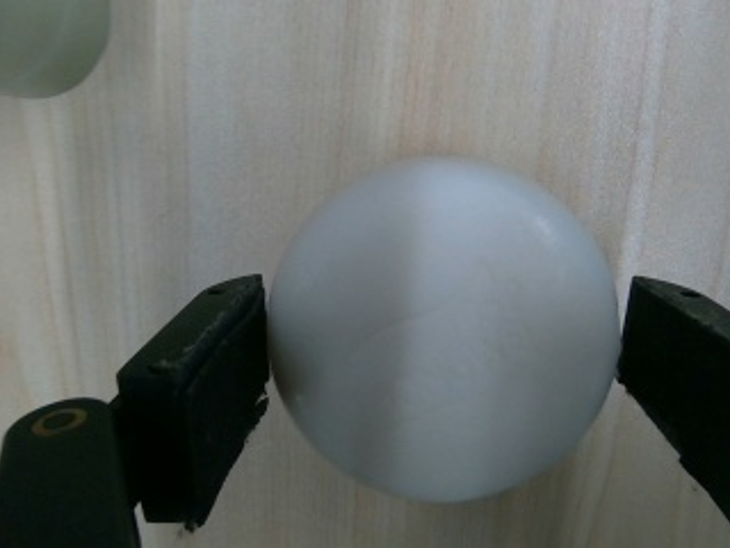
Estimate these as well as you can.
The spot at [309, 343] lies at roughly 7.8 cm from the camera.
Along the camera's viewing axis, the spot at [384, 348] is 7.5 cm out.
Looking through the camera, the spot at [350, 140] is about 11.7 cm away.
The spot at [240, 341] has a depth from the camera of 8.0 cm.
Measured from the camera, the spot at [268, 418] is 13.4 cm away.
The direct distance between the spot at [384, 348] and the spot at [240, 341] works out to 2.3 cm.
Seen from the camera, the spot at [272, 99] lies at a depth of 11.7 cm.
